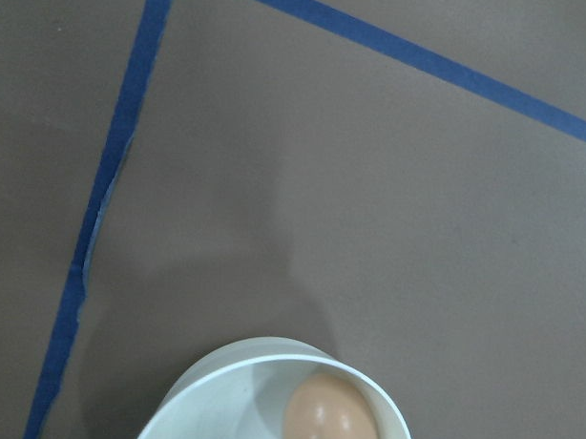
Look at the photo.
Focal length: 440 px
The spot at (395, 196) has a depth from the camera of 22.7 cm.
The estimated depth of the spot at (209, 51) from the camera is 20.2 cm.
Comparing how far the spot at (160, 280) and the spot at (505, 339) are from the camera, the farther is the spot at (505, 339).
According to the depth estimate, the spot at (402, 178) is 22.7 cm from the camera.
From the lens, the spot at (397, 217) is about 22.9 cm away.
